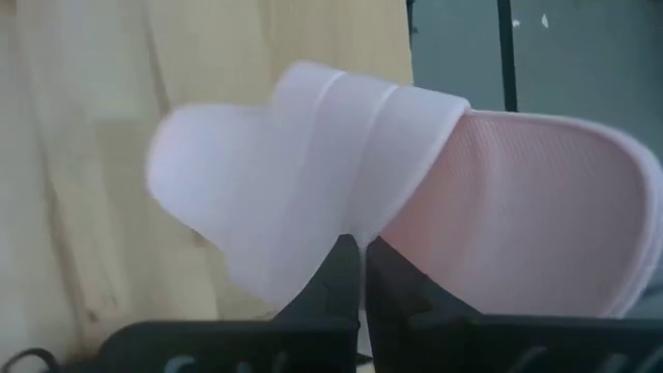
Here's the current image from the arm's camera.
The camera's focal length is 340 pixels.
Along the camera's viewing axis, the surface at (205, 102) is 0.4 metres out.
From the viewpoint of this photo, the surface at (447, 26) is 1.4 metres away.
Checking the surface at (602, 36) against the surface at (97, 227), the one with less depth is the surface at (97, 227).
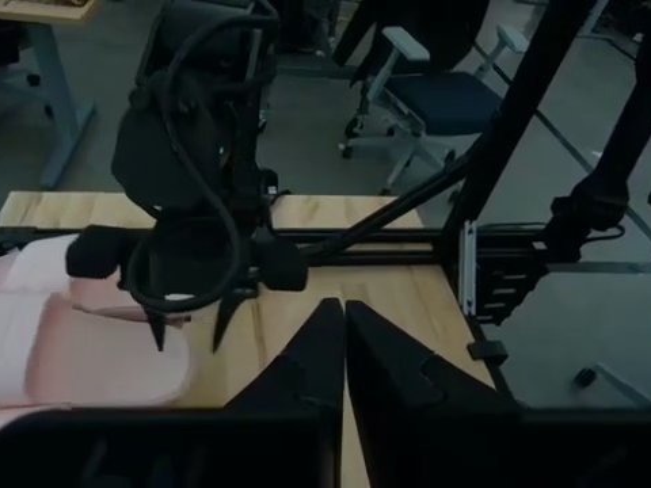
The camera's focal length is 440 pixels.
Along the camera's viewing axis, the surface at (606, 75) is 4.6 metres out.
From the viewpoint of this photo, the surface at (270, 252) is 0.4 metres away.
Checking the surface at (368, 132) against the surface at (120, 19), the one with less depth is the surface at (368, 132).
